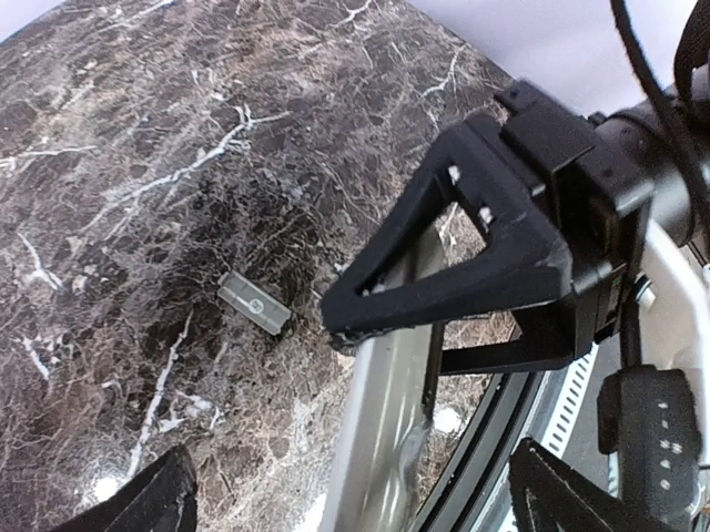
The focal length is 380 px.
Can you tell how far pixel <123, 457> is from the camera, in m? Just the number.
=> 0.220
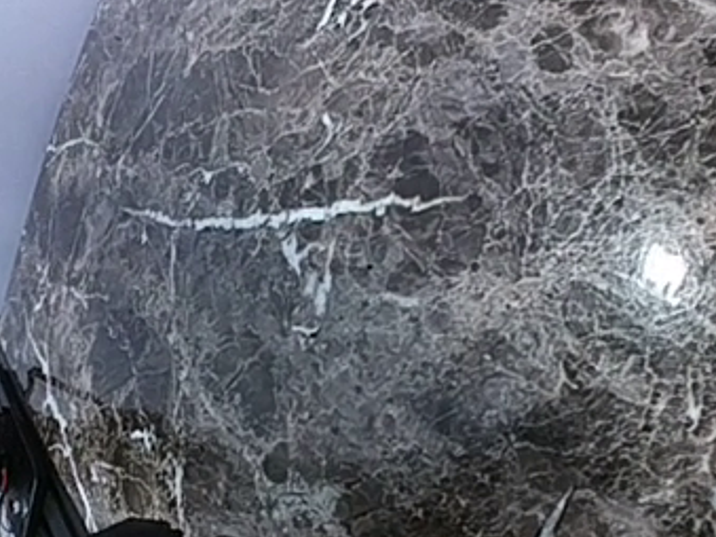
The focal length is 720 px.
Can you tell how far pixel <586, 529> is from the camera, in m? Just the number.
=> 0.164
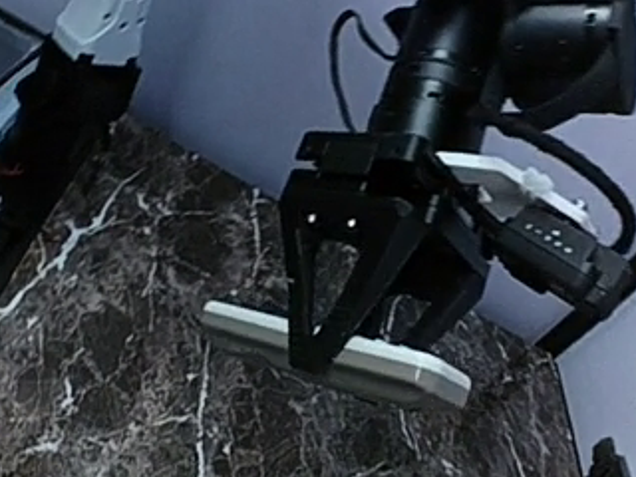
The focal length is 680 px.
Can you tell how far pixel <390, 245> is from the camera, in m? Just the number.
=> 0.267
